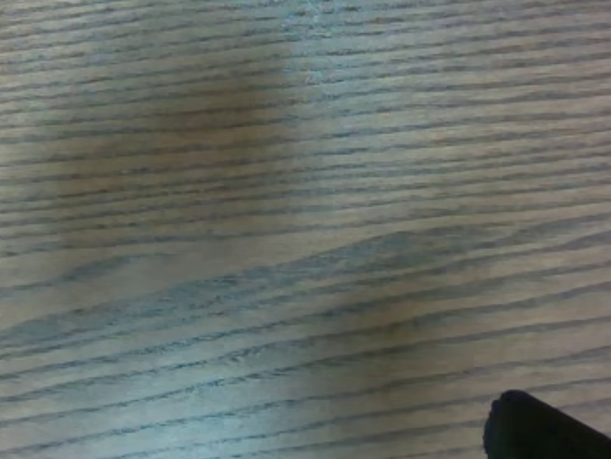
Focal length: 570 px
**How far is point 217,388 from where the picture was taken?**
177 millimeters.

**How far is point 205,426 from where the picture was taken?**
180 millimeters.

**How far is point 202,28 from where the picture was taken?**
148 millimeters.

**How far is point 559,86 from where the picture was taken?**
165 millimeters.

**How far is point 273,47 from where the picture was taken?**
152 millimeters.

